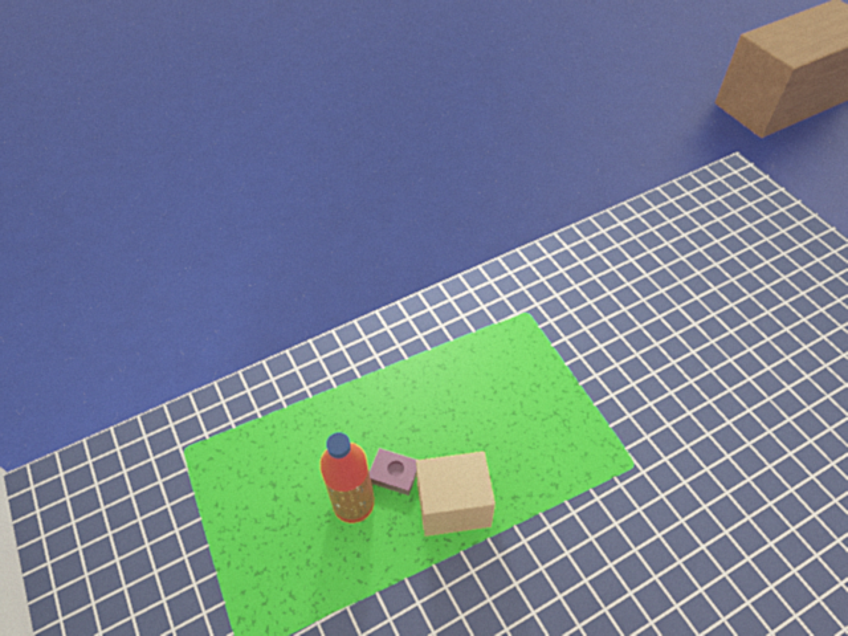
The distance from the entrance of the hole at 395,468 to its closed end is 0.9 centimetres.
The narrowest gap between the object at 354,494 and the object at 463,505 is 6.4 centimetres.
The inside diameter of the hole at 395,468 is 2.5 centimetres.
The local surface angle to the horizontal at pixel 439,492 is 0°.
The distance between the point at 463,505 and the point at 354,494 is 14.2 centimetres.
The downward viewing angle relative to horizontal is 53°.
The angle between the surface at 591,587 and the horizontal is 0°.
